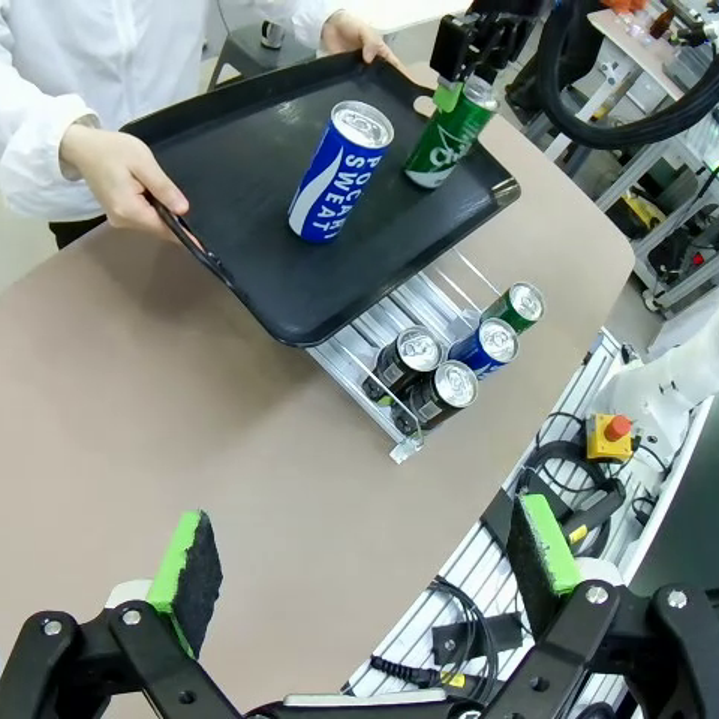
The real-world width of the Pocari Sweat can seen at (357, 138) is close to 5.2 centimeters.
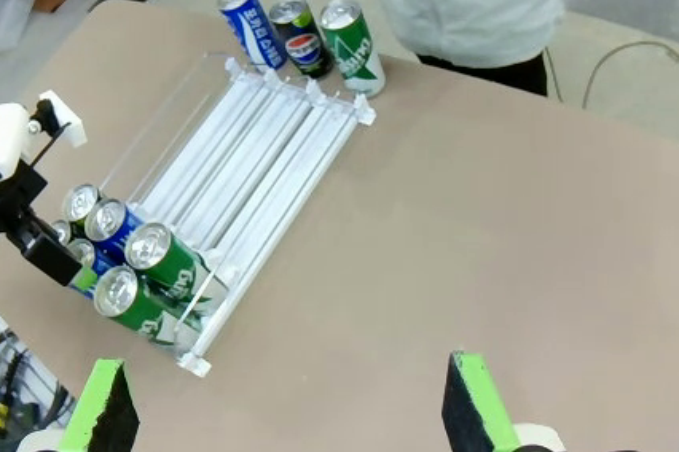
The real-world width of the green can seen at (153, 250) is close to 4.8 centimeters.
